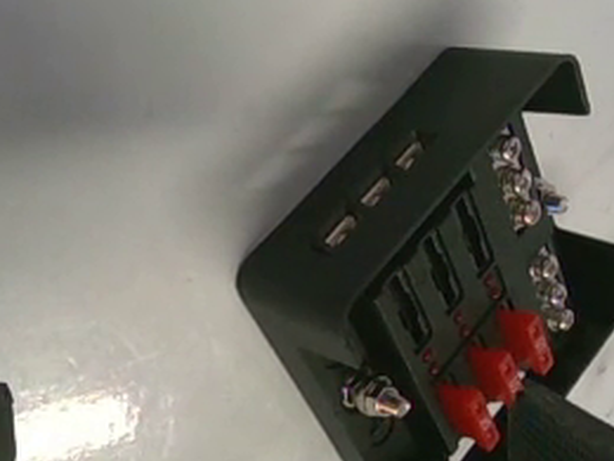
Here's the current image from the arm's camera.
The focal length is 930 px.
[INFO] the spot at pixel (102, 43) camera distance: 17 cm
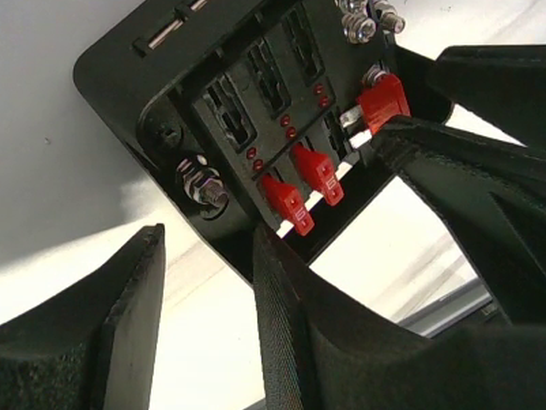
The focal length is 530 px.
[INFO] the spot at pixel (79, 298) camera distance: 9 cm
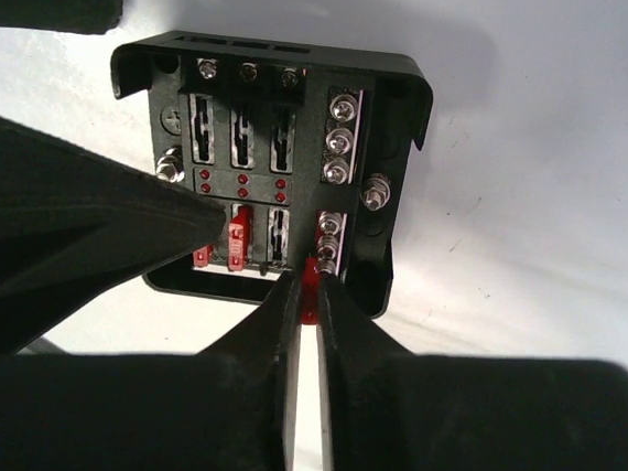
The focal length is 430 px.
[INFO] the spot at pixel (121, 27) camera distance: 14 cm
